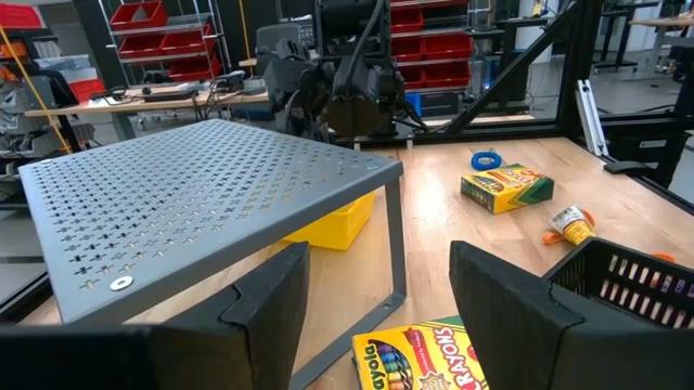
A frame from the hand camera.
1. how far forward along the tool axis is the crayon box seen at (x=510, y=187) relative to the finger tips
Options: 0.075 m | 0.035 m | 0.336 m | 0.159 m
0.336 m
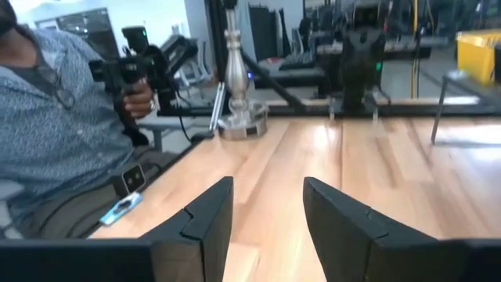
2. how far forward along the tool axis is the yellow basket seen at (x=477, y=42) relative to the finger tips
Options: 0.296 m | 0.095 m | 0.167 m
0.296 m
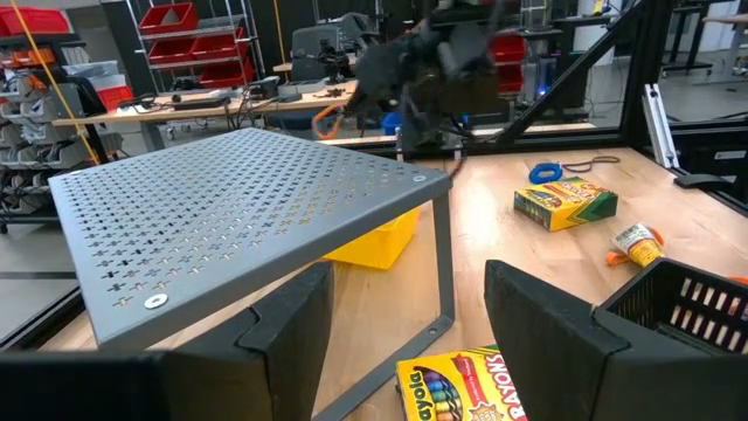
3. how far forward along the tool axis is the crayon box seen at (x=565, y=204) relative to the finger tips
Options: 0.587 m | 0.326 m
0.326 m
